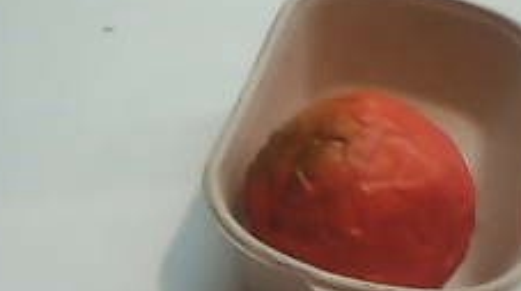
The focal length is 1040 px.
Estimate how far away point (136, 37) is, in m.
0.49
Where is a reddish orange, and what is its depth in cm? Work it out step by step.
Position in the image: (359, 189)
Endpoints: (263, 150), (474, 220)
Size in the image = sqrt((474 - 263)^2 + (220 - 150)^2) = 222 px
True size: about 7.2 cm
Depth = focal length * true size / size in the image = 1040 * 7.2 / 222 = 33.7 cm
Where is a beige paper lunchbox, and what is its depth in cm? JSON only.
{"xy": [450, 56], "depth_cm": 45.9}
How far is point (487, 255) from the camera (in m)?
0.37
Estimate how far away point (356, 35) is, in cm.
45.9
